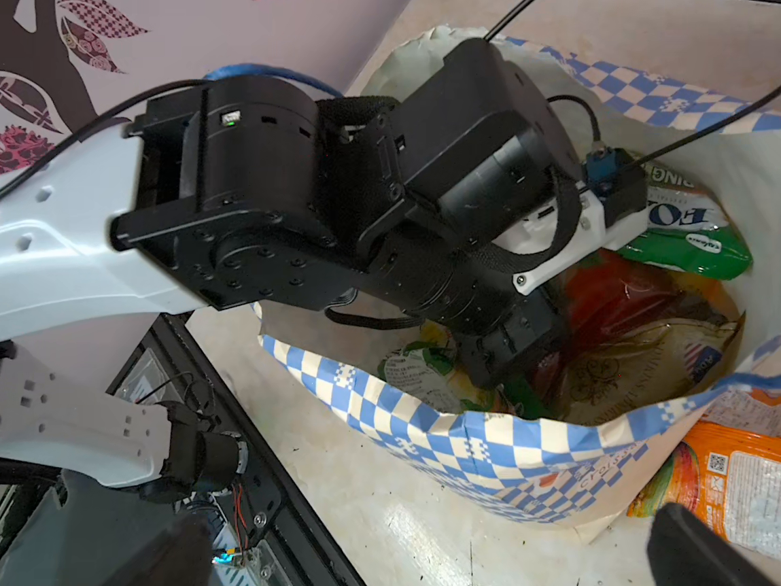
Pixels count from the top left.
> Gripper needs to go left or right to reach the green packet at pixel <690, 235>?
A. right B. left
A
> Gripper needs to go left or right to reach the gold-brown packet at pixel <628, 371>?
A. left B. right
B
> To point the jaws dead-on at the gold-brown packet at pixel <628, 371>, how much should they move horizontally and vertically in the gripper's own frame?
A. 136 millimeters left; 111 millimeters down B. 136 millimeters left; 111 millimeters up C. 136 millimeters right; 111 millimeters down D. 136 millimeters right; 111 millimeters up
C
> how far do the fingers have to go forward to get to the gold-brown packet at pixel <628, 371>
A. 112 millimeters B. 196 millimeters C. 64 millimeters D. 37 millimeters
B
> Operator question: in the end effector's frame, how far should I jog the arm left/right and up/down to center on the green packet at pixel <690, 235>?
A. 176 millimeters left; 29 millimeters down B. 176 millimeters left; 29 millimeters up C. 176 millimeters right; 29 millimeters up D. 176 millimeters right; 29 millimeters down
D
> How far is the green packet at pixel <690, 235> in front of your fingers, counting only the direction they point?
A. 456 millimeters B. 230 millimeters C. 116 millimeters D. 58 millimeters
B
